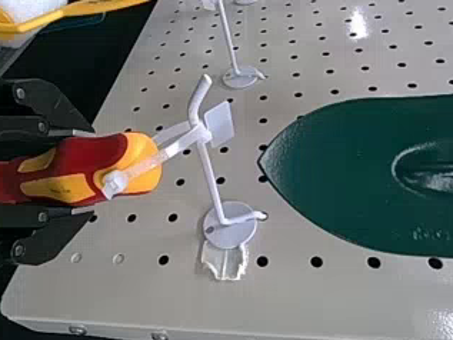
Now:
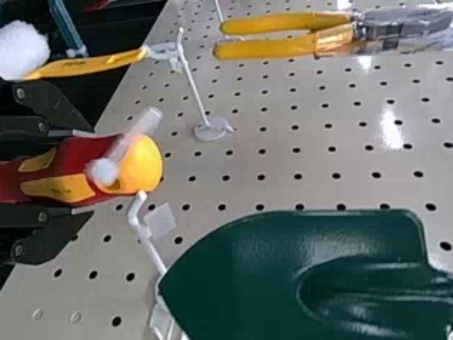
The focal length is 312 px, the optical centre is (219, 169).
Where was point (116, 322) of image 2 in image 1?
[163, 260]
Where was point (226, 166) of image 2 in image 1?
[262, 110]
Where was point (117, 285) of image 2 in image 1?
[159, 226]
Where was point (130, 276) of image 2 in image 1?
[173, 217]
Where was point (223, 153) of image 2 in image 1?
[257, 98]
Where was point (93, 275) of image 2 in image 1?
[132, 218]
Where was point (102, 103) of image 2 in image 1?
[118, 63]
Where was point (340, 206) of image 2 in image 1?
hidden
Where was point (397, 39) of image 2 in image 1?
out of view
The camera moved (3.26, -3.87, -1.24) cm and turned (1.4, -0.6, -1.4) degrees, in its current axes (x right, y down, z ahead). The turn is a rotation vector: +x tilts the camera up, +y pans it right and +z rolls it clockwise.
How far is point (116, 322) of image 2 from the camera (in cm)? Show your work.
Match in image 1: (163, 260)
Lens distortion: small
With the camera's turn undone = (163, 260) rotated by (-1.4, 0.6, 1.4) degrees = (164, 267)
Parallax in y = 267 − 322 = -55 px
Pixels from centre = 267 − 169 = 98 px
Depth = (focal length × move down − pixels from centre × move ahead) / parallax = (312 × (-3.87) − 98 × (-1.24)) / (-55) = (-1207.44 − (-121.52)) / (-55) = -1085.92 / (-55) = 19.7 cm
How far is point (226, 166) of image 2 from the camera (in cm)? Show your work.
Match in image 1: (262, 110)
Lens distortion: small
With the camera's turn undone = (262, 110) rotated by (-1.4, 0.6, 1.4) degrees = (266, 119)
Parallax in y = 119 − 166 = -47 px
Pixels from centre = 119 − 169 = -50 px
Depth = (focal length × move down − pixels from centre × move ahead) / parallax = (312 × (-3.87) − (-50) × (-1.24)) / (-47) = (-1207.44 − 62) / (-47) = -1269.44 / (-47) = 27.0 cm
